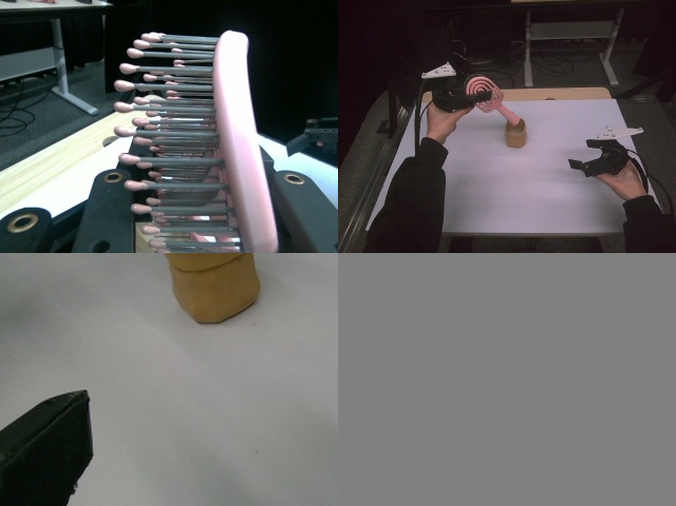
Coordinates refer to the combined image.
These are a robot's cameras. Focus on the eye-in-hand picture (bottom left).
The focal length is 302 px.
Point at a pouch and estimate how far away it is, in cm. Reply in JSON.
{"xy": [215, 270], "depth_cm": 24.9}
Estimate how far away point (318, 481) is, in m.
0.182
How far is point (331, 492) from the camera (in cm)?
17.7
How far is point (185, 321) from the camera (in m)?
0.297
